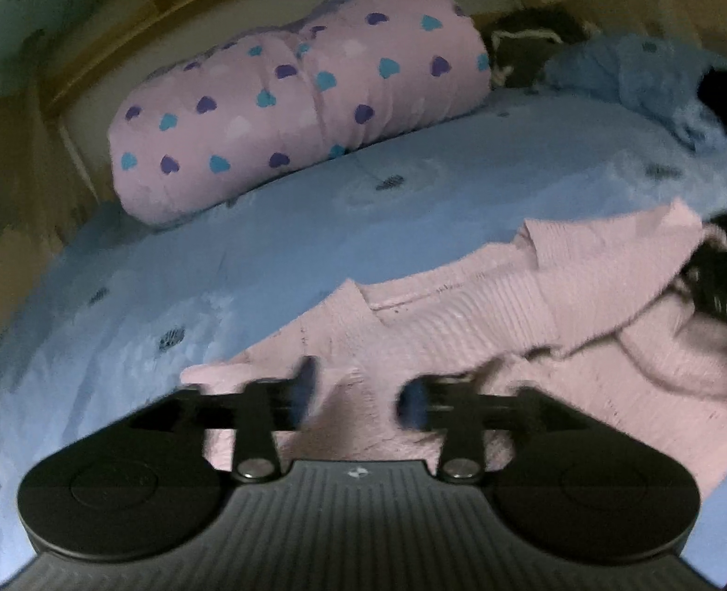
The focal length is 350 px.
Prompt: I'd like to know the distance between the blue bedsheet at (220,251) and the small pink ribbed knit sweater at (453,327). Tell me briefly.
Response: Looks like 41.8 cm.

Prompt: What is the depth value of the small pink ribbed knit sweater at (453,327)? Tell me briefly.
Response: It's 16.8 cm away.

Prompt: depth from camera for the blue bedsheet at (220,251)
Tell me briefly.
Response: Somewhere near 48.7 cm.

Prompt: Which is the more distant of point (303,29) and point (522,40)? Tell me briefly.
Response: Farther: point (522,40)

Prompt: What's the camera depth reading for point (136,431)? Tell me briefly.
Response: That's 6.3 cm.

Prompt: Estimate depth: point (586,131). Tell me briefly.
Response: It's 42.9 cm away.

